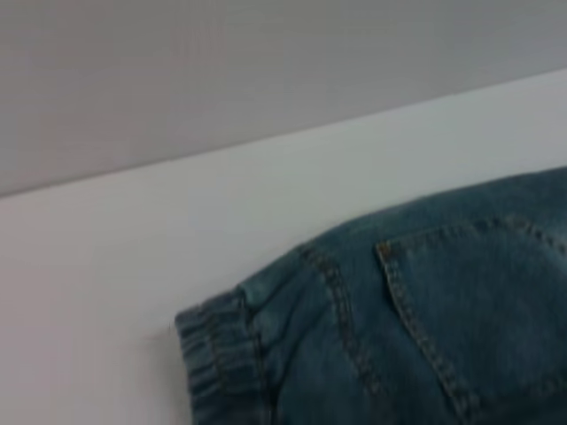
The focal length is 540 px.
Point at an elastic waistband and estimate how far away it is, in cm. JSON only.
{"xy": [217, 336], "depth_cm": 29.3}
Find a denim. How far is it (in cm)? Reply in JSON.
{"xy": [420, 313], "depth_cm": 31.6}
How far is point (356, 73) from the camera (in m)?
0.42
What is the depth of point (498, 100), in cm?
46.8
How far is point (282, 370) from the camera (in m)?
0.29
